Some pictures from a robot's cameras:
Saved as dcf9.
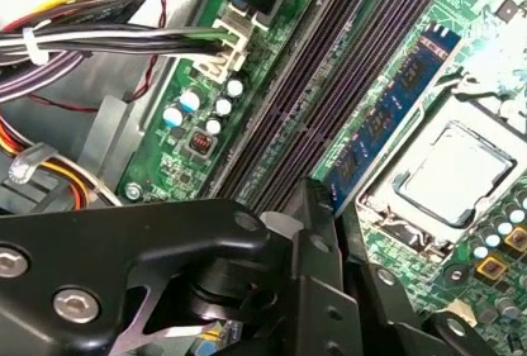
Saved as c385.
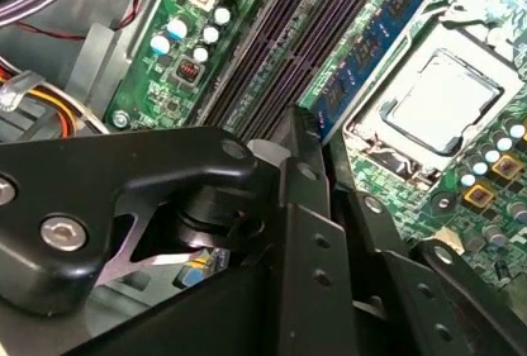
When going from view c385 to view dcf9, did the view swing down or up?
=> up
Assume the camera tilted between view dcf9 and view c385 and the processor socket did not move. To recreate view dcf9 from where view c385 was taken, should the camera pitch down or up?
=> up
